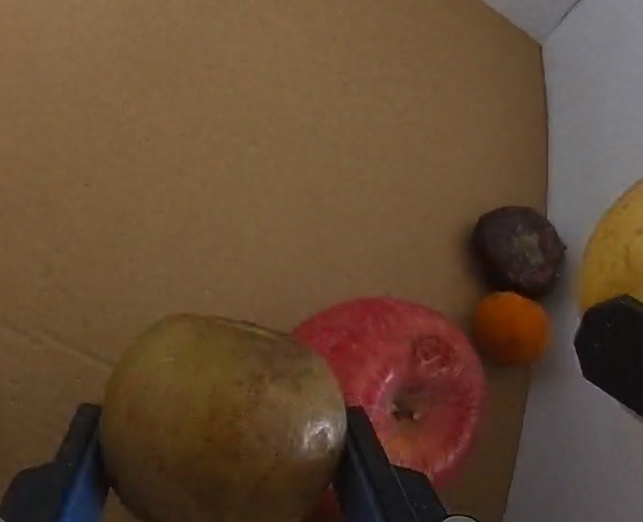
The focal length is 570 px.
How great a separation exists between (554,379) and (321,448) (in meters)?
0.17

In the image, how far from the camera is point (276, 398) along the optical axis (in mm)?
93

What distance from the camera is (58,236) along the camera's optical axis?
174mm

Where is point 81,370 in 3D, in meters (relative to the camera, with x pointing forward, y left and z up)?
(0.163, 0.073, -0.034)

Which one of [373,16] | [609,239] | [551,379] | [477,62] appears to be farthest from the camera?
[477,62]

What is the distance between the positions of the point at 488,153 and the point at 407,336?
6.46 inches

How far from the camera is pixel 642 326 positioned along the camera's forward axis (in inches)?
3.73

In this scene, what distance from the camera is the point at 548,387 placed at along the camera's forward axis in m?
0.23

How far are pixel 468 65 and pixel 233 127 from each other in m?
0.16

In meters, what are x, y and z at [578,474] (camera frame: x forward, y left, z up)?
(0.190, -0.099, -0.077)

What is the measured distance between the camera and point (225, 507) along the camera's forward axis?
3.51 inches

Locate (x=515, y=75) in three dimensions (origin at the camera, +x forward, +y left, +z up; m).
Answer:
(0.329, -0.123, 0.112)

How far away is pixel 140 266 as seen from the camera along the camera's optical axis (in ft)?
0.60

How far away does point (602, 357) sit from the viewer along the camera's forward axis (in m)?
0.10

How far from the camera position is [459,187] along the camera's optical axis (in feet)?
0.87

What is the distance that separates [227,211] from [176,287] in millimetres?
36

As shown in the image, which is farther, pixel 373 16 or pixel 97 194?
pixel 373 16

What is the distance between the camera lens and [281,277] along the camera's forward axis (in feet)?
0.68

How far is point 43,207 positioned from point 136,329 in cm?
5.2

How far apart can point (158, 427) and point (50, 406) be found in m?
0.09

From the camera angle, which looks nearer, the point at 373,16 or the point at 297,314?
the point at 297,314

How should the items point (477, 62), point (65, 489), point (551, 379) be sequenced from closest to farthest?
point (65, 489) → point (551, 379) → point (477, 62)

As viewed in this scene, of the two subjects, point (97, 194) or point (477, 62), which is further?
point (477, 62)
